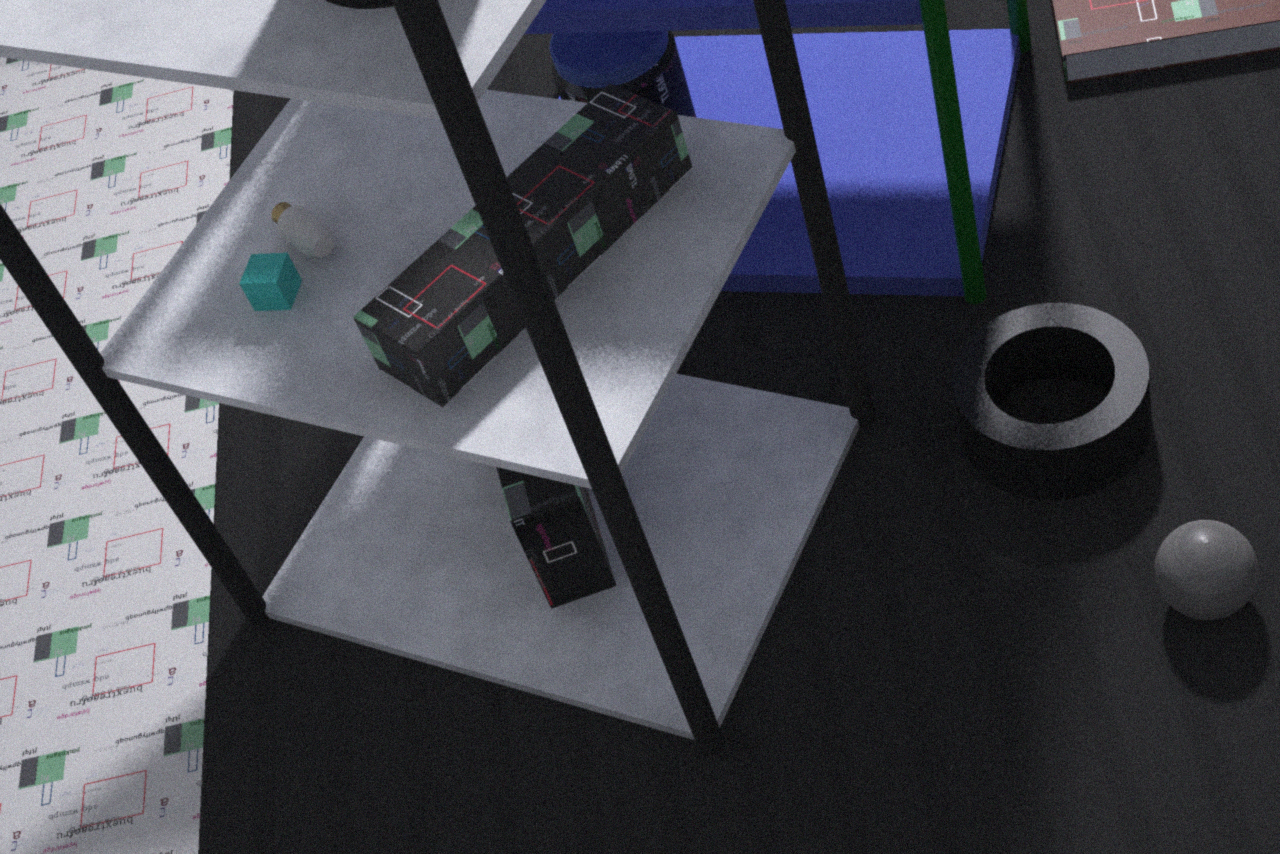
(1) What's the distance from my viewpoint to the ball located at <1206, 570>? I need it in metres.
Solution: 1.034 m
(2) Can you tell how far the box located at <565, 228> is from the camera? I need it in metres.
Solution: 0.982 m
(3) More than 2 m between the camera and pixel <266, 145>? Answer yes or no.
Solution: no
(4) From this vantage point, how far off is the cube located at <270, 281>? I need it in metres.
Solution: 1.027 m
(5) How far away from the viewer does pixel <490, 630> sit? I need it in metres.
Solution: 1.172 m
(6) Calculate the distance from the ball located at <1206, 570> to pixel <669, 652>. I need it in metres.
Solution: 0.291 m
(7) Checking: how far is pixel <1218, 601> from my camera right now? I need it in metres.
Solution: 1.038 m
